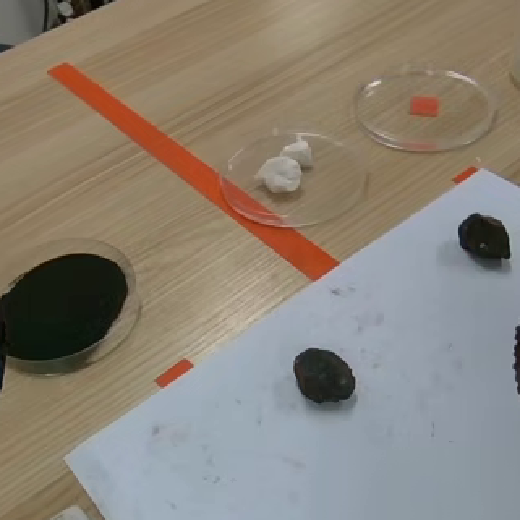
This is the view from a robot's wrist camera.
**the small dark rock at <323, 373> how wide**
about 2.7 centimetres

